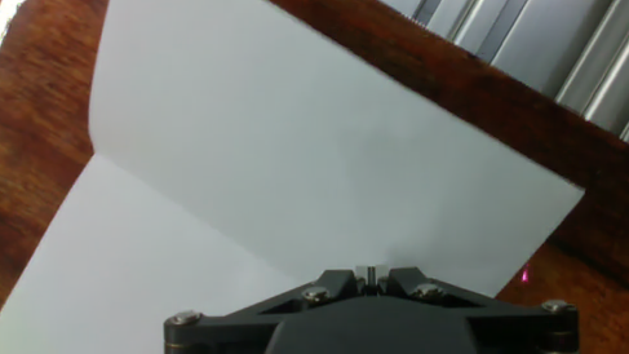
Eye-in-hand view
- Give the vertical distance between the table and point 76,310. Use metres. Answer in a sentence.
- Its height is 0.000 m.
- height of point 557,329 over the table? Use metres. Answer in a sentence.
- It's 0.185 m up.
